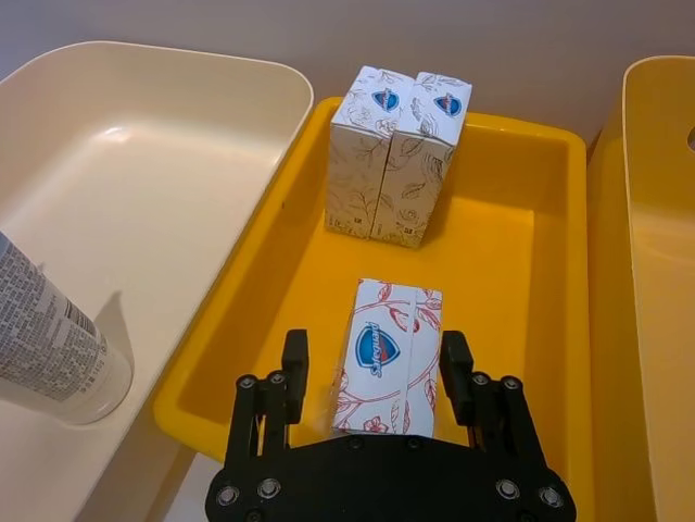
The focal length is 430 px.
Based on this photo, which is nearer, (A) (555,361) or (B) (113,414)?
(A) (555,361)

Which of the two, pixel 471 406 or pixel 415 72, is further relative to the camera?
pixel 415 72

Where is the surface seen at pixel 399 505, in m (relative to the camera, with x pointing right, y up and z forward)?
(0.012, -0.060, 0.103)

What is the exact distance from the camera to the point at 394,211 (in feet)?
0.92

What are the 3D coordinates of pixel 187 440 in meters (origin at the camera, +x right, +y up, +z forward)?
(-0.066, -0.074, 0.173)

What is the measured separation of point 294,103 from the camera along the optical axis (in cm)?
32.8

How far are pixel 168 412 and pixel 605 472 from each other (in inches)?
6.70

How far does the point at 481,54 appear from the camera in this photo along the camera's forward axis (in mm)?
275

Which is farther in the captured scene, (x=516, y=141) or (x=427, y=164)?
(x=516, y=141)

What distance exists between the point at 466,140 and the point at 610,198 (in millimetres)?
112

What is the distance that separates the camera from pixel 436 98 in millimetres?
245

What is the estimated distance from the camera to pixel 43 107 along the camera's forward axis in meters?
0.35

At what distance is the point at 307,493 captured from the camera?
4.22 inches

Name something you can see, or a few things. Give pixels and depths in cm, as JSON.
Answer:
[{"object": "small yellow bin", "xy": [510, 122], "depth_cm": 28.4}, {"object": "red-print carton", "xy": [386, 371], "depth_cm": 15.2}]

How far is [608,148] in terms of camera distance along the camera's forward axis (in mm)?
231

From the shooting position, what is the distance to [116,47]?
346mm

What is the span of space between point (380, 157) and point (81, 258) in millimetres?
239

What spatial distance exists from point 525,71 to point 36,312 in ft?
1.01
